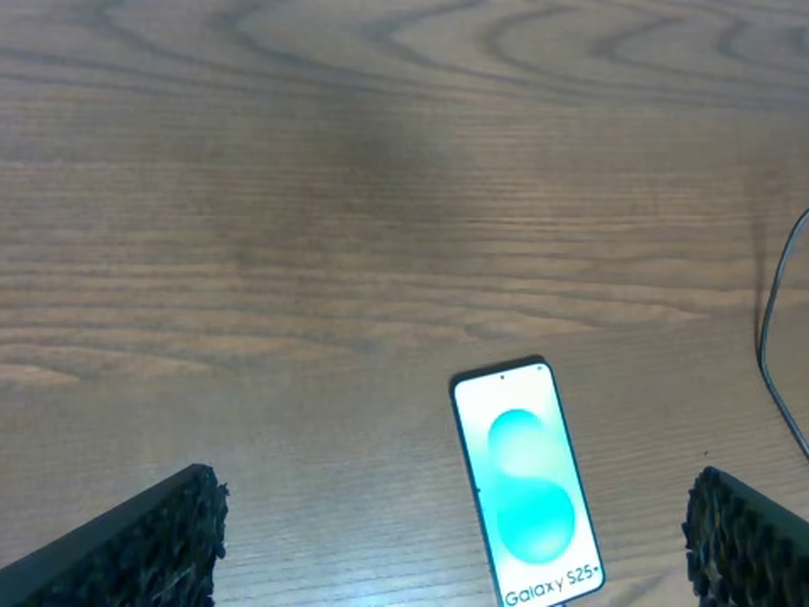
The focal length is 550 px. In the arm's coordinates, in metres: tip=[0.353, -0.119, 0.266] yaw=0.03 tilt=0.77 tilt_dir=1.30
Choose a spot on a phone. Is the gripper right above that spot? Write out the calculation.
Phone: at (508, 403)
Going straight down, the gripper lands at: (340, 464)
Gap right in the picture ≈ 0.109 m
Gap up in the picture ≈ 0.042 m
Picture right, in the arm's axes = (cos(yaw), sin(yaw)) = (cos(0.03), sin(0.03)) = (1.000, 0.030)
Picture up, in the arm's axes = (-sin(yaw), cos(yaw)) = (-0.030, 1.000)
Move = gap right · picture right + gap up · picture up = 0.109 · (1.000, 0.030) + 0.042 · (-0.030, 1.000) = (0.108, 0.045) m
Goal = tip + move = (0.353, -0.119) + (0.108, 0.045) = (0.461, -0.074) m
Distance to move = √(0.108² + 0.045²) = 0.117 m
Lined up (within 0.02 m)? 0.117 ≥ 0.02, so no
